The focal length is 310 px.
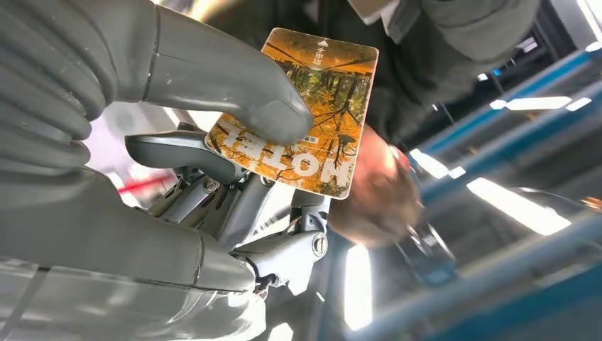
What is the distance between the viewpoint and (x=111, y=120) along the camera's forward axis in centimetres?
131.7

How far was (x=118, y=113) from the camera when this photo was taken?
1.322 metres

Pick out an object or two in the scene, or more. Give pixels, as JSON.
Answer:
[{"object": "orange room key card", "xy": [319, 136]}]

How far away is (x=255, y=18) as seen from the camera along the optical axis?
564mm
